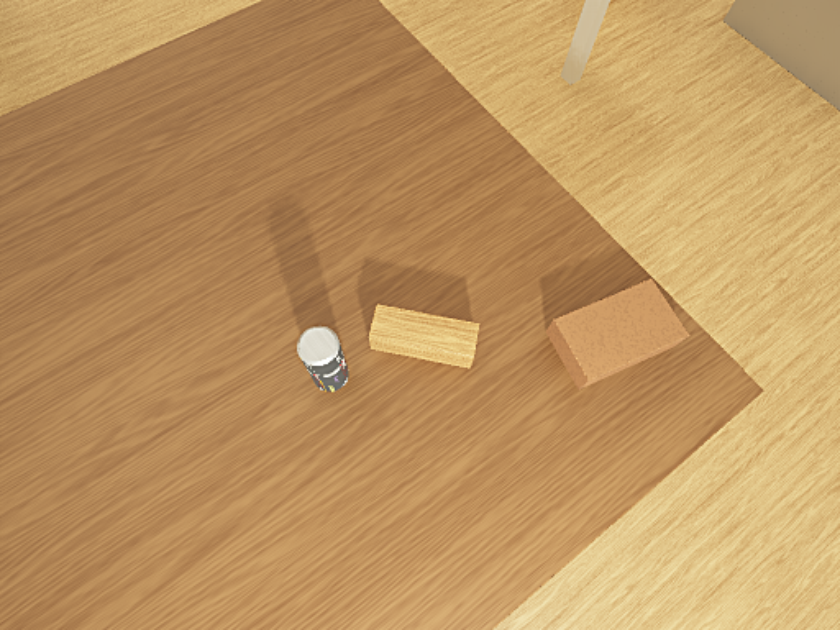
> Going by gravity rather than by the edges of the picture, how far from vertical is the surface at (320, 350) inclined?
89 deg
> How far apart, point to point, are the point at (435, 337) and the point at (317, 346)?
7.0 in
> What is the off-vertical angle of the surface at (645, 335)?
90 deg
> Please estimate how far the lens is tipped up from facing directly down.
23 deg
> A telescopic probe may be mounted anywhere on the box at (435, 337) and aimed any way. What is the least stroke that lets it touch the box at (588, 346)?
4.3 in
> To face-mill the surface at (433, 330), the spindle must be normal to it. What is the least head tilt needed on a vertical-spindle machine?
0 deg
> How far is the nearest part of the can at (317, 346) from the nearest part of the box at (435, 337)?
1.7 in
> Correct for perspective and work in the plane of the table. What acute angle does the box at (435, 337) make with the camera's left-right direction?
11 deg
